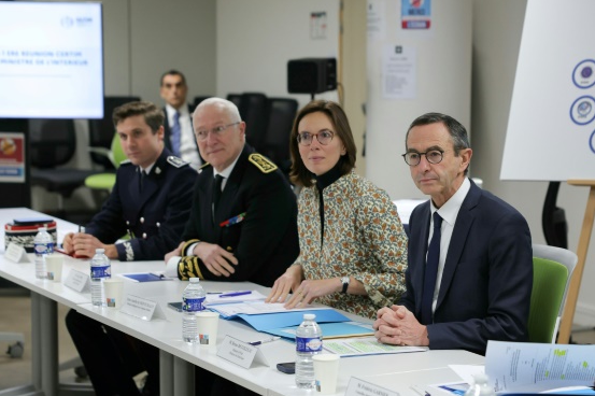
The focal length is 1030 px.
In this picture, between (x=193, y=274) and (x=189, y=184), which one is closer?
(x=193, y=274)

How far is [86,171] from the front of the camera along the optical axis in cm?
1003

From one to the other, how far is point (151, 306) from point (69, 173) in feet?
22.4

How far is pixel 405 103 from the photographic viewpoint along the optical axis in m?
6.74

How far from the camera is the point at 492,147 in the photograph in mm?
7072

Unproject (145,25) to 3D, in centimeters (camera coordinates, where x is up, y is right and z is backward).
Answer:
(181, -159, -1088)

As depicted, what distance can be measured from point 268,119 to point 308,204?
5.91 meters

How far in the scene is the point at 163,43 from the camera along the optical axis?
11.0 meters

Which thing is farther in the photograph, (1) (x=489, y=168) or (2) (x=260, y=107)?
(2) (x=260, y=107)

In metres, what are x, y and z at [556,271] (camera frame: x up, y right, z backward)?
(-0.22, 0.76, -2.98)

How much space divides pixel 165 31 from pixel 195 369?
307 inches

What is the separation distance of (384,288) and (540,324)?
0.55 meters

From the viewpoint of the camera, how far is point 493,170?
23.2ft

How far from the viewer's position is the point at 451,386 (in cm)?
244

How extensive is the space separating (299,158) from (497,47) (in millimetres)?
3665

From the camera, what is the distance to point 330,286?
3294 millimetres

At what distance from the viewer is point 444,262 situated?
302 cm

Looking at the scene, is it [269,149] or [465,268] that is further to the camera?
[269,149]

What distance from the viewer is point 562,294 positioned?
9.65 ft

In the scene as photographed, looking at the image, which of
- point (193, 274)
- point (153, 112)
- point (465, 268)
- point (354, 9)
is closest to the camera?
point (465, 268)

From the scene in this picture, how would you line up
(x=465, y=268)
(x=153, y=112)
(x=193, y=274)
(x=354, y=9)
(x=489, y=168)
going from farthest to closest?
(x=354, y=9), (x=489, y=168), (x=153, y=112), (x=193, y=274), (x=465, y=268)

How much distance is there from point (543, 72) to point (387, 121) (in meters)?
2.10

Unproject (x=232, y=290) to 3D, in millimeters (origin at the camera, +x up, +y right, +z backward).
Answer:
(-342, -240, -3816)
